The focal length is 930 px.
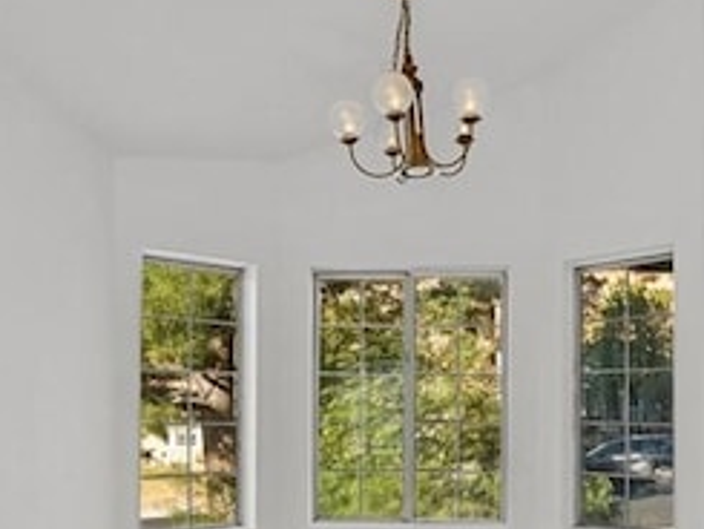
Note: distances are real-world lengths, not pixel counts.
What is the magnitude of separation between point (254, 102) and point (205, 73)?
1.47ft

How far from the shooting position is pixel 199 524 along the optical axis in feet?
17.7

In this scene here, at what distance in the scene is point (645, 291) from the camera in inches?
207

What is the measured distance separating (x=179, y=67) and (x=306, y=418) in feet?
7.58

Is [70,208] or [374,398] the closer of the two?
[70,208]

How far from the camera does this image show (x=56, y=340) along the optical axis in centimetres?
441

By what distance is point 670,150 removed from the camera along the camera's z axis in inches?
198

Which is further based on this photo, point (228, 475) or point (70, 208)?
point (228, 475)

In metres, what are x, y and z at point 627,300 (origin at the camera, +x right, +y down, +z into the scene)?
(1.60, 0.22, 5.34)

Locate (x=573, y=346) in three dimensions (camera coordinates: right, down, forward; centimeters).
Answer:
(133, 50, 553)

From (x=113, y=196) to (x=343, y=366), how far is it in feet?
5.57

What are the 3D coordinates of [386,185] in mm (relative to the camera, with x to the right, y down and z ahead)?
(221, -463, 5868)

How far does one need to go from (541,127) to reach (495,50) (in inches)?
30.2

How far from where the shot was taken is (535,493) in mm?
5487

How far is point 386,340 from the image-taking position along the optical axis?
5868 mm

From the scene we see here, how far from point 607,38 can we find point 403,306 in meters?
1.95

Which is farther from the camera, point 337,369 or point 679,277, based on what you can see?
point 337,369

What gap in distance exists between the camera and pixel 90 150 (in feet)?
16.3

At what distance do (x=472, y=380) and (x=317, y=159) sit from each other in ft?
5.45

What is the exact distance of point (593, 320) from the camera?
216 inches

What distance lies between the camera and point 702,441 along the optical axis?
15.2 ft
